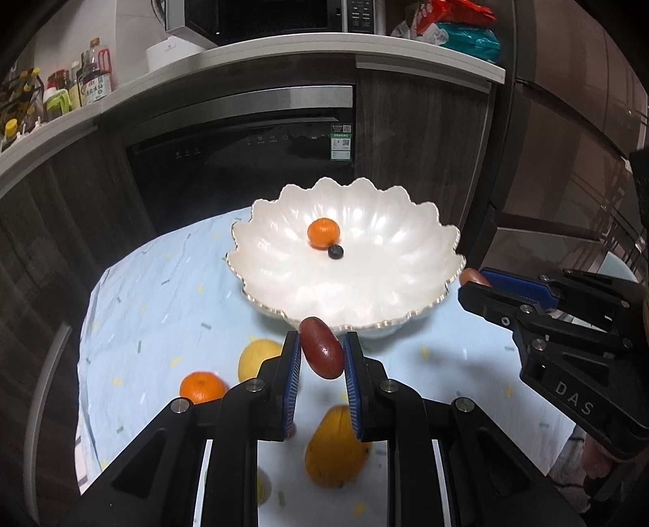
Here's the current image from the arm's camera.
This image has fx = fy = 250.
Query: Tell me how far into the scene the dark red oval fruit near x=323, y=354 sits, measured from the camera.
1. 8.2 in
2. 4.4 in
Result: 2.
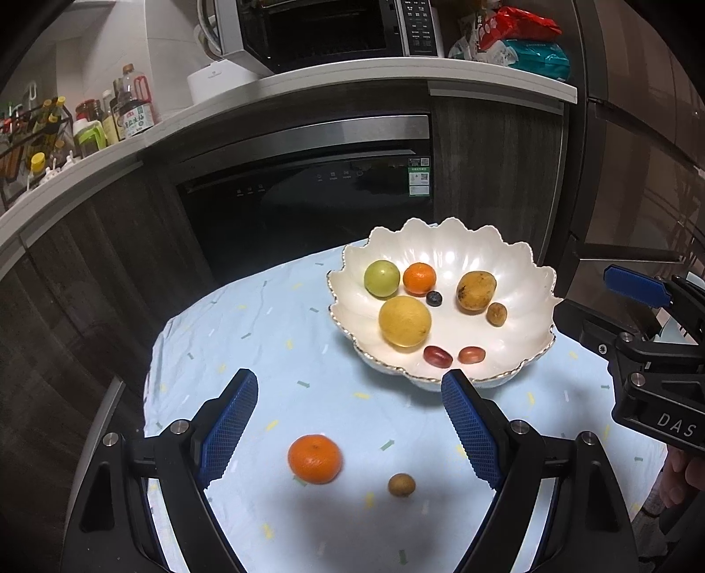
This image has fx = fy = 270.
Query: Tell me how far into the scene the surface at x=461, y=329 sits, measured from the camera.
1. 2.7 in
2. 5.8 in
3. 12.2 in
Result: 3.
